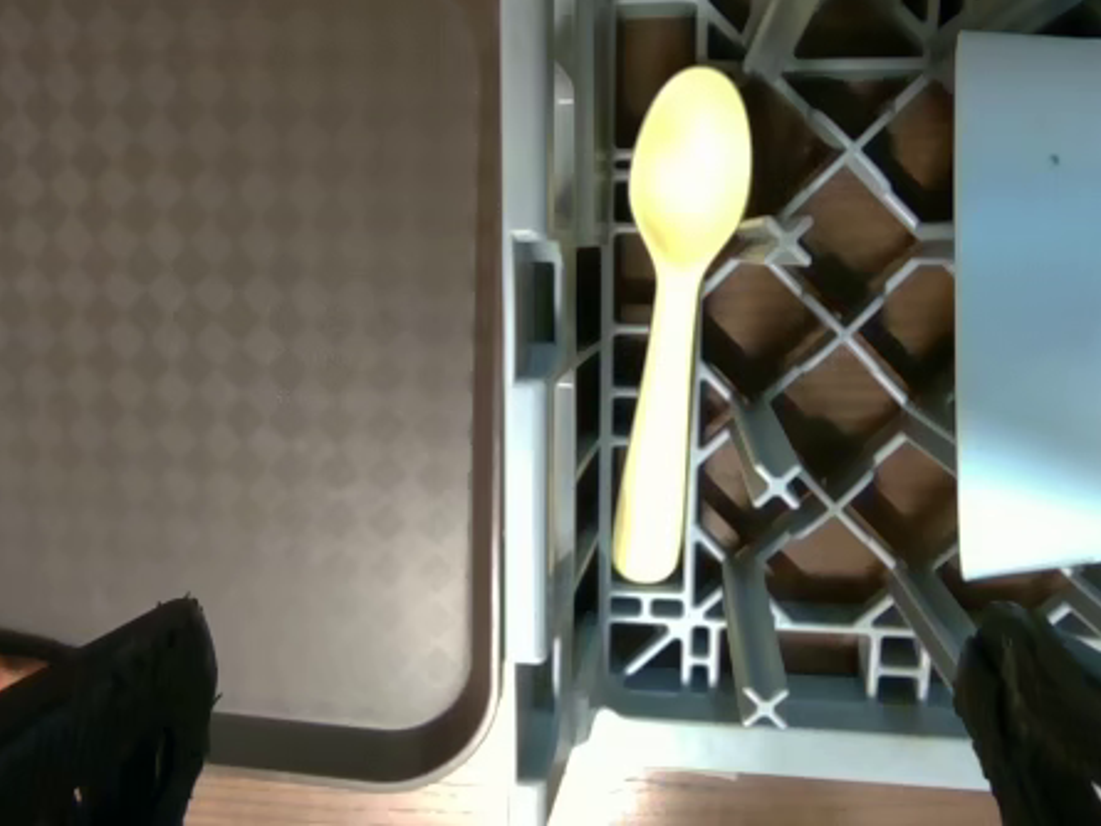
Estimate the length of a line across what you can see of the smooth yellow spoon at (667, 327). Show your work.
Real span ≈ 15.3 cm
Edge pixels: (632, 578), (705, 69)
Span in the image = √((705 - 632)² + (578 - 69)²) = 514 px
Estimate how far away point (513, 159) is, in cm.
16.3
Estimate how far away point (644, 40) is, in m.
0.243
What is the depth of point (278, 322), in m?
0.278
